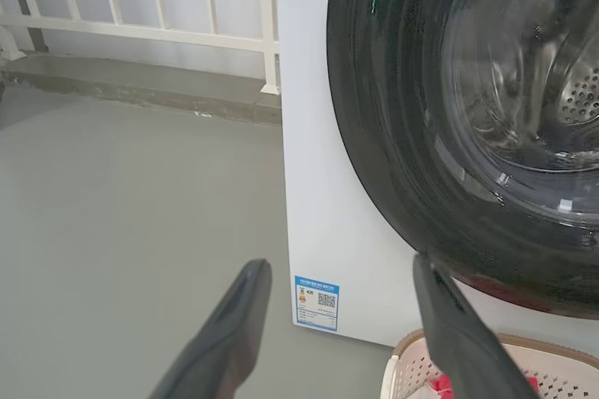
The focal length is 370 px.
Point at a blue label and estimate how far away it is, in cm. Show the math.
Pixel: (317, 301)
Edge pixels: (295, 303), (338, 304)
Apparent span = √((338 − 295)² + (304 − 303)²) = 43 px
Physical span ≈ 6.5 cm
Distance from the camera = focal length × physical span ÷ apparent span = 370 × 6.5 ÷ 43 = 55.9 cm
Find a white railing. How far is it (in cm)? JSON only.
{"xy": [142, 31], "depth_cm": 106.3}
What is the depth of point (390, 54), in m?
0.303
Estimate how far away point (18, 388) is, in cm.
47.1
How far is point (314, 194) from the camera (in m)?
0.417
